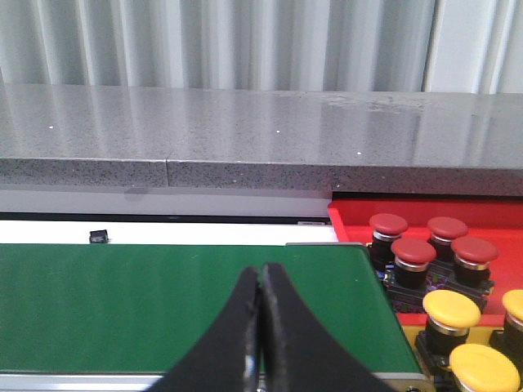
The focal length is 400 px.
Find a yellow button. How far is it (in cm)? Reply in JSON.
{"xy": [480, 367], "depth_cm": 24.0}
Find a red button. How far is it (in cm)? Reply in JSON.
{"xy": [387, 224], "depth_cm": 40.6}
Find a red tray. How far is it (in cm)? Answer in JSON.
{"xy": [493, 220], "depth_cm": 54.5}
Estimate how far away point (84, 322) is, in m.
0.284
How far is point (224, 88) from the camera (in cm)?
111.0
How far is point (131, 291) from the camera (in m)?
0.316
